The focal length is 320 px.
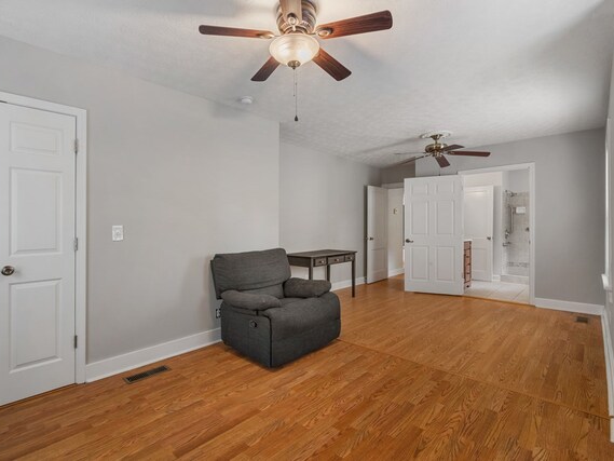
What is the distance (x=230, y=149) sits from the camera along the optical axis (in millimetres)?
3514

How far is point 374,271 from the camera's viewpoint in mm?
6821

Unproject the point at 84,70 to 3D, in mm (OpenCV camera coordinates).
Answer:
(-1762, -1265, 2493)

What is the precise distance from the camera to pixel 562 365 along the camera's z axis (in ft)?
9.38

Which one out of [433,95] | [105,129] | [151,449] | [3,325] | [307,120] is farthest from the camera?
[307,120]

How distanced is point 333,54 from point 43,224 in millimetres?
2496

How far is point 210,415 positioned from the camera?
2067 millimetres

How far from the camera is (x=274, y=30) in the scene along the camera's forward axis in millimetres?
2166

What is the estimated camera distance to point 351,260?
5.36m

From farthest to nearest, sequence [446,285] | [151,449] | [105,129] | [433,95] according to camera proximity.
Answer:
[446,285] > [433,95] > [105,129] > [151,449]

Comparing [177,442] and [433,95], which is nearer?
[177,442]

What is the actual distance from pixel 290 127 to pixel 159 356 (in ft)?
10.2

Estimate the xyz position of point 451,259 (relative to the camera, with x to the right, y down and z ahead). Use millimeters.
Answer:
(2417, 488, 5546)

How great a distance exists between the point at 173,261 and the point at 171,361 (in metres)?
0.90

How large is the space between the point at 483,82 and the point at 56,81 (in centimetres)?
352

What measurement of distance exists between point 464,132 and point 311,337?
345cm

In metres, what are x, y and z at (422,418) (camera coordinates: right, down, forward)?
(0.72, 1.18, 2.07)

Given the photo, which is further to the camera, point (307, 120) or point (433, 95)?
point (307, 120)

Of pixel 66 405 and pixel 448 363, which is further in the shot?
pixel 448 363

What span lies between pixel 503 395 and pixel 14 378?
3440mm

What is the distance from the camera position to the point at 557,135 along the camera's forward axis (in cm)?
466

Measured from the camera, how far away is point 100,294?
2.58 m

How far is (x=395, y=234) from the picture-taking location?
25.5 feet
